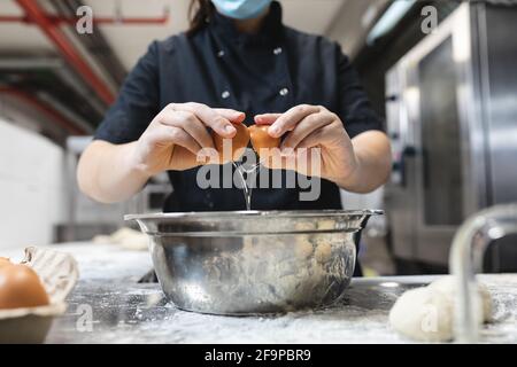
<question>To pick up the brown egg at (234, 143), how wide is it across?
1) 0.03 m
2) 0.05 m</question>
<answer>2)</answer>
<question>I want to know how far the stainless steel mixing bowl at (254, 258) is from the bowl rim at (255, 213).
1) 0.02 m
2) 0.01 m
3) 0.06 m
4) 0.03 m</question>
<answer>3)</answer>
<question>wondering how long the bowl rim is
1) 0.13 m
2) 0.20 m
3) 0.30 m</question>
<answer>3)</answer>
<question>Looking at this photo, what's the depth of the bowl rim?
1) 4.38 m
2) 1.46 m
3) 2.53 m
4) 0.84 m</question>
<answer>4)</answer>
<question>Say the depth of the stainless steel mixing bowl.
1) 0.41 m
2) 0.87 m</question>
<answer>2)</answer>
